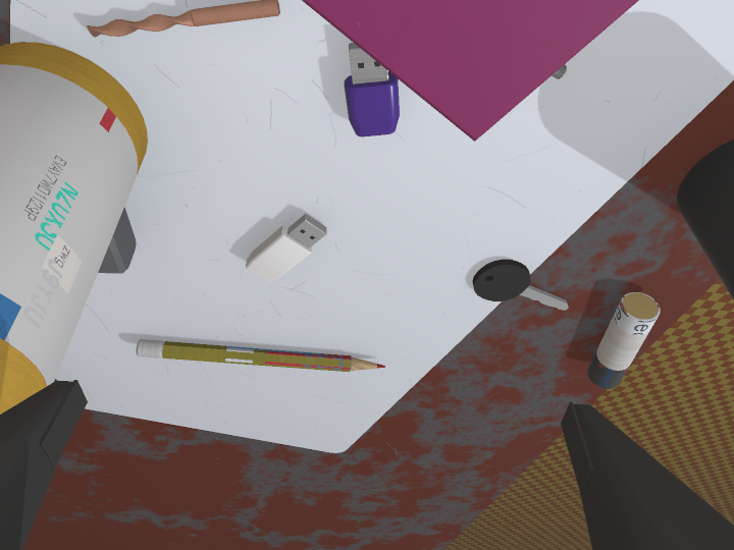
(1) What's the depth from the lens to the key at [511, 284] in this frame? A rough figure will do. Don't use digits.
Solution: twenty-seven centimetres
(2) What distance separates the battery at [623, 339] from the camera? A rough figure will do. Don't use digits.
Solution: twenty-eight centimetres
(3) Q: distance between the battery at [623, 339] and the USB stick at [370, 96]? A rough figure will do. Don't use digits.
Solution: nineteen centimetres
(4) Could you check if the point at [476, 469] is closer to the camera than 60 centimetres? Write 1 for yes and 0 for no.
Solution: 1
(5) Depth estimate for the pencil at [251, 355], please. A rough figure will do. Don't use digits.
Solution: thirty centimetres
